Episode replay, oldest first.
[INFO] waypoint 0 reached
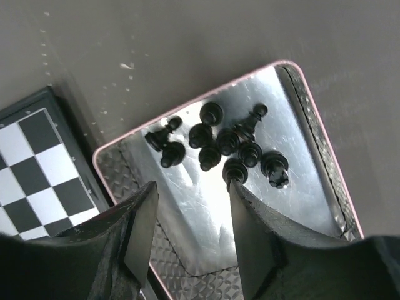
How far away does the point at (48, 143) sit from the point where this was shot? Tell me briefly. About 23.4 cm from the camera.
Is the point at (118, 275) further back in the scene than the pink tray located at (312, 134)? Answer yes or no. No.
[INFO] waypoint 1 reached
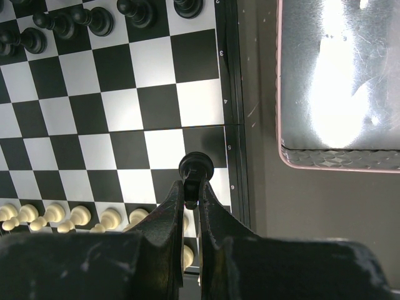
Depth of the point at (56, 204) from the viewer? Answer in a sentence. It's about 26.9 cm away.
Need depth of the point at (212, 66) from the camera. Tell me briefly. Depth: 18.5 cm.
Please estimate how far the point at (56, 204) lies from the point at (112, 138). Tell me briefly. Around 11.4 cm, point to point.
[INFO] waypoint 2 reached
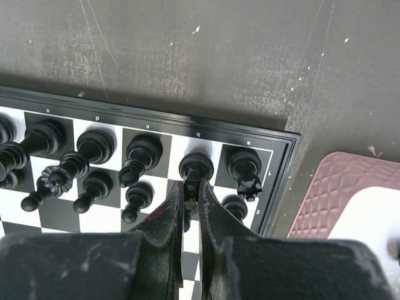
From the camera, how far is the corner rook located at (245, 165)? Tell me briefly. 16.1 cm.
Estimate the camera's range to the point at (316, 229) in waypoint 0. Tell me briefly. About 23.1 cm from the camera.
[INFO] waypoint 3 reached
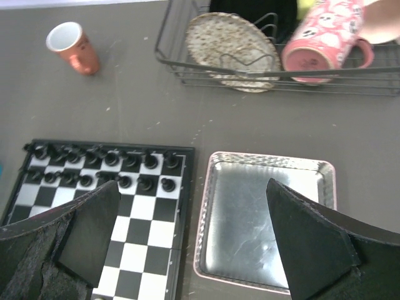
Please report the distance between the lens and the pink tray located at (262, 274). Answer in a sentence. The pink tray located at (262, 274) sits about 33.7 cm away.
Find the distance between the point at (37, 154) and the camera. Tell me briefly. Approximately 43.7 cm.
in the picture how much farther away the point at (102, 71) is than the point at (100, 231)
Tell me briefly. Estimated 40.8 cm.
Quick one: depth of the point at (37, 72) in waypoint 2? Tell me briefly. 18.0 cm, roughly.
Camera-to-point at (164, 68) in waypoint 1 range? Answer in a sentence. The depth is 19.5 cm.
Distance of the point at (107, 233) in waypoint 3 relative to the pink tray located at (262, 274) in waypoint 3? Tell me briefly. About 28.0 cm.
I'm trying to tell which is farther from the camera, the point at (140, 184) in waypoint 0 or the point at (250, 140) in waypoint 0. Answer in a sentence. The point at (140, 184) in waypoint 0 is the more distant one.
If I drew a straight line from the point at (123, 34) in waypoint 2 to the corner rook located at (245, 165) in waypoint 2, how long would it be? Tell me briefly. Around 12.1 cm, point to point.
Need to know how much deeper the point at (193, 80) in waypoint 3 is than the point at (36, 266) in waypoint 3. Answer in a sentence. My estimate is 40.7 cm.
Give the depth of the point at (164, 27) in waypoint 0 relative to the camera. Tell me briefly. Approximately 21.0 cm.
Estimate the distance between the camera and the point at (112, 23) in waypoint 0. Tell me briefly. 21.6 cm from the camera.
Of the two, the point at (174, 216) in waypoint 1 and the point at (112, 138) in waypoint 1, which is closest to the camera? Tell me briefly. Going with the point at (174, 216) in waypoint 1.
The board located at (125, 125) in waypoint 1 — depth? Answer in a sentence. I'd estimate 21.8 cm.
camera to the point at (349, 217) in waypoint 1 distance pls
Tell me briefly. 21.1 cm from the camera.
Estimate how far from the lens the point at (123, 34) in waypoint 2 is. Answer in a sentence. That's 16.6 cm.
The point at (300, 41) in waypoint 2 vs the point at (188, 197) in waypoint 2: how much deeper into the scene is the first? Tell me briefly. 4.5 cm, approximately.
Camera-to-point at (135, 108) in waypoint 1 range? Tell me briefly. Roughly 21.1 cm.
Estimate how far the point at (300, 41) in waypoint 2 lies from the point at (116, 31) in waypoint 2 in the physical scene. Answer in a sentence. I'd say 12.4 cm.
